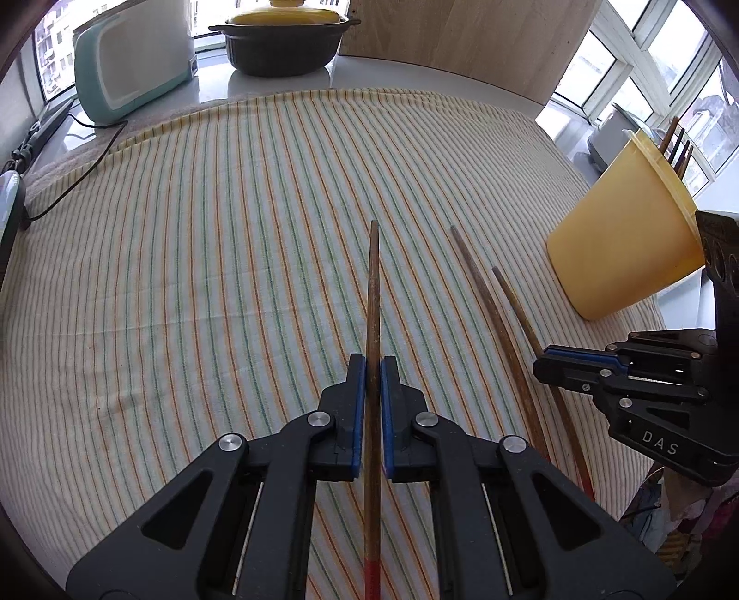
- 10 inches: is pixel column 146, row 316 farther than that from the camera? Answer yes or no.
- no
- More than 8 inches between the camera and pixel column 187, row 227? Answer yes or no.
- no
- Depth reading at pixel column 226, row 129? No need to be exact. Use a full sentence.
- Pixel column 226, row 129 has a depth from the camera of 8 inches.
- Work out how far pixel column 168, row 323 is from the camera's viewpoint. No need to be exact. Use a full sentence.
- The range from the camera to pixel column 168, row 323 is 5 inches.
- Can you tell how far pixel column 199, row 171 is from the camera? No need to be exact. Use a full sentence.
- From the lens, pixel column 199, row 171 is about 7 inches away.
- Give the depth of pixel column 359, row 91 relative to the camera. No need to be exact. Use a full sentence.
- The camera is separated from pixel column 359, row 91 by 10 inches.
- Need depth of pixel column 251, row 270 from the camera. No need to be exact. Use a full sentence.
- The distance between the camera and pixel column 251, row 270 comes out to 6 inches.
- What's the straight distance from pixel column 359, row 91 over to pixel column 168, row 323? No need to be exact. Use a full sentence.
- distance from pixel column 359, row 91 to pixel column 168, row 323 is roughly 11 inches
